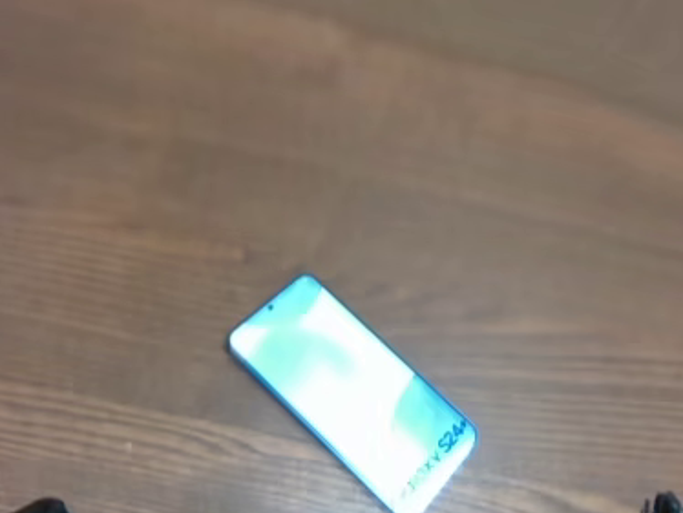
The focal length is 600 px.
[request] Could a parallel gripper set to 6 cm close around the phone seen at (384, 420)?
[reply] no
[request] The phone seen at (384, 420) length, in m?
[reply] I'd put the phone seen at (384, 420) at 0.156 m.
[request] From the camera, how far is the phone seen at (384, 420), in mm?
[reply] 365 mm, roughly.
